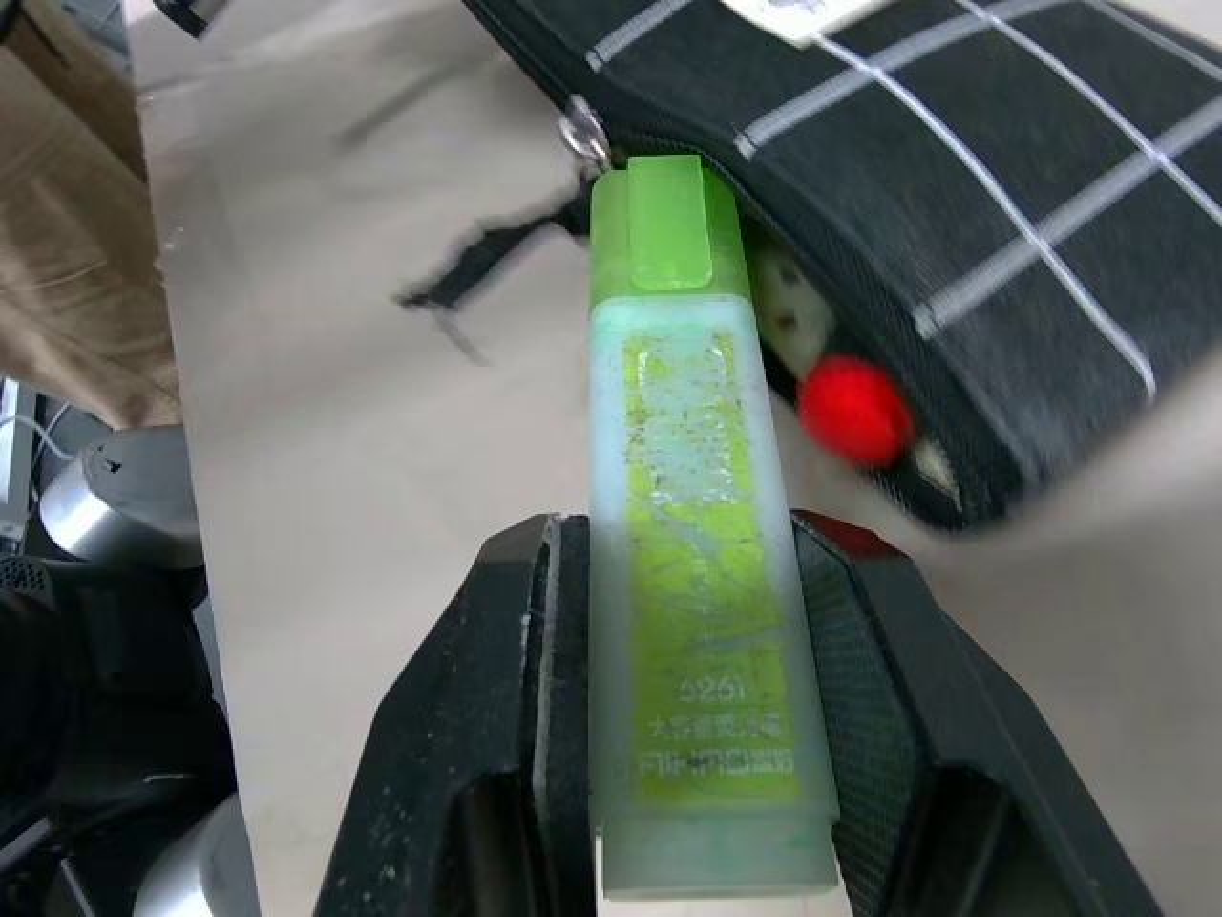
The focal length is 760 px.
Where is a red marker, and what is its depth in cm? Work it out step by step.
Location: (850, 411)
Endpoints: (813, 369), (900, 455)
Apparent span = √((900 − 813)² + (455 − 369)²) = 122 px
Physical span ≈ 1.9 cm
Distance = focal length × physical span / apparent span = 760 × 1.9 / 122 = 11.8 cm
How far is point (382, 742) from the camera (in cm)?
6.1
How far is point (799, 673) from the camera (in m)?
0.08
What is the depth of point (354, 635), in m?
0.17
